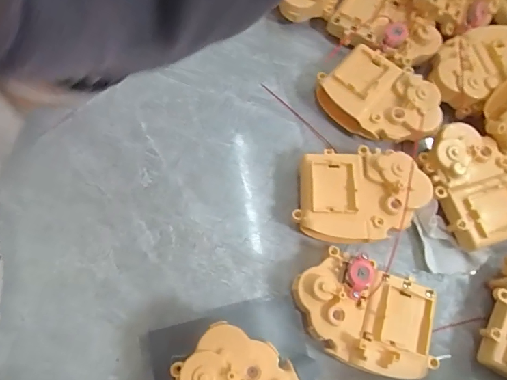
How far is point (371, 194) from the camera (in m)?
0.284
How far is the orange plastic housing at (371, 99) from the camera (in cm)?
33.2
